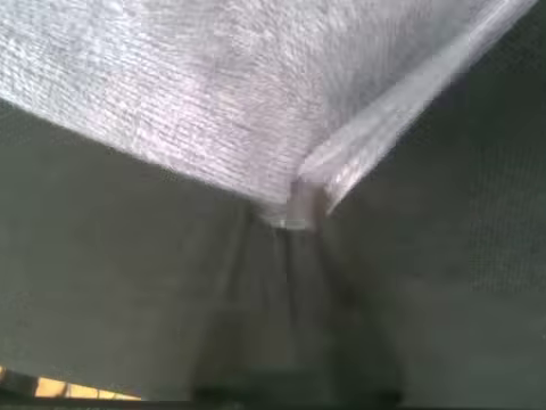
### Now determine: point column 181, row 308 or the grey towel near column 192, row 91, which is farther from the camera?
point column 181, row 308

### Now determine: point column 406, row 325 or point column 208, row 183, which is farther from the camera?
point column 406, row 325

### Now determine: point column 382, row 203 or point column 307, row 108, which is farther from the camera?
point column 382, row 203

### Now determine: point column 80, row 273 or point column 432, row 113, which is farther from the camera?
point column 80, row 273

